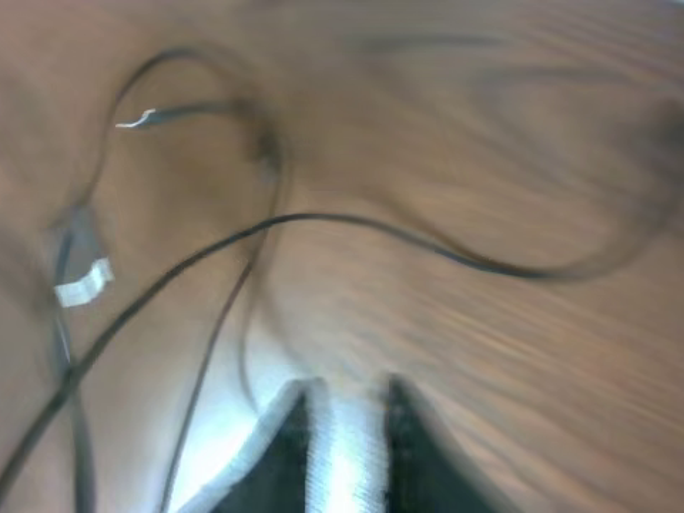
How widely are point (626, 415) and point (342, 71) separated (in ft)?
1.040

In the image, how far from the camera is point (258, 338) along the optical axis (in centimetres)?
35.6

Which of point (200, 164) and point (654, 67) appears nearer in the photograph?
point (654, 67)

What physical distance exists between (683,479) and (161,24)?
0.523 metres

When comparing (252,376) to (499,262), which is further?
(252,376)

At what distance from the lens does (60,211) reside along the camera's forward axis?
0.407m

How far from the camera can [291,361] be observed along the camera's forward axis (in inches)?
13.74

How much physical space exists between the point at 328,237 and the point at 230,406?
0.495 ft

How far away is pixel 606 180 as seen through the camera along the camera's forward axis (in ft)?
1.039

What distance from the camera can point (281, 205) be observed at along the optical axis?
364 millimetres

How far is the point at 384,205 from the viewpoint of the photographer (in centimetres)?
34.7

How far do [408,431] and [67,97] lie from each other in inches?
18.46

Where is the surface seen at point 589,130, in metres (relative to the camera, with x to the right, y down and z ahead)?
(0.173, -0.088, 0.322)

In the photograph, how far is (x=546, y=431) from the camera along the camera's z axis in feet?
1.009

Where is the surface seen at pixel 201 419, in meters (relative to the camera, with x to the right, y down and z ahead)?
(-0.110, 0.127, 0.359)

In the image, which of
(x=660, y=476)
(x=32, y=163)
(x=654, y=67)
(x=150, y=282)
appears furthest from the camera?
(x=32, y=163)

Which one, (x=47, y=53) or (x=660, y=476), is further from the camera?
(x=47, y=53)

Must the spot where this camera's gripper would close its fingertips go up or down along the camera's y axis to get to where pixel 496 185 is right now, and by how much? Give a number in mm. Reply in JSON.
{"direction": "up", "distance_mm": 85}

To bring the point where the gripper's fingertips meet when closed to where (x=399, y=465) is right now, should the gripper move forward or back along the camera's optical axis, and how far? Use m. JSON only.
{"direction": "back", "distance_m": 0.030}

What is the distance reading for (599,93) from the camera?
0.324 meters

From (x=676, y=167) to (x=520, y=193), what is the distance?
100 millimetres

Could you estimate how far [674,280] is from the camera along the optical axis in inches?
11.87

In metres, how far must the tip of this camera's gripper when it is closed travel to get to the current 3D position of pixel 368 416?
0.252

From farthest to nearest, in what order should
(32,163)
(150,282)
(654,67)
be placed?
(32,163) > (150,282) > (654,67)

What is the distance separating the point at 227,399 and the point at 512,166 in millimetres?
275

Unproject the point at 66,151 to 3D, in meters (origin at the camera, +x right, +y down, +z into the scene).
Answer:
(-0.250, -0.095, 0.414)

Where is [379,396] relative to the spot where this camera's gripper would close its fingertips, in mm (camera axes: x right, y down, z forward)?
(28, 66, 238)
